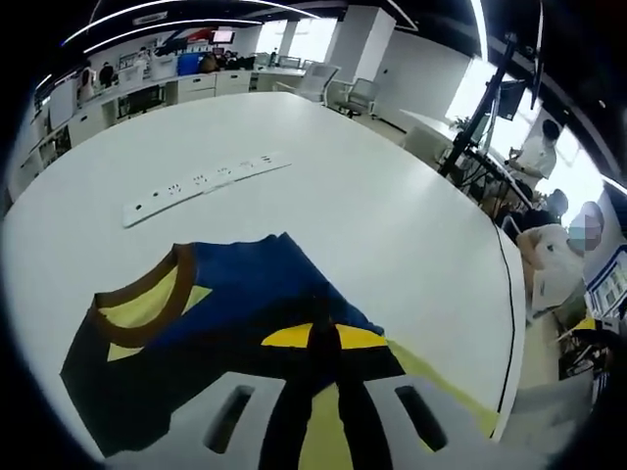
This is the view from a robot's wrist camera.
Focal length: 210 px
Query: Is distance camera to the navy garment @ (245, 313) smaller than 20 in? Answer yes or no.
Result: Yes.
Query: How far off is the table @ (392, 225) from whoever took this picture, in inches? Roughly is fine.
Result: 12 in.
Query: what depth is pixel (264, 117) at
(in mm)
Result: 502 mm.
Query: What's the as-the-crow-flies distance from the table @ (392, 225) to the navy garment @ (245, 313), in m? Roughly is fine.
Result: 0.24 m.
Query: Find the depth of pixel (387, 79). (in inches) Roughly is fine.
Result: 138 in.
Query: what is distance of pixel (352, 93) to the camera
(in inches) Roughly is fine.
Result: 109 in.
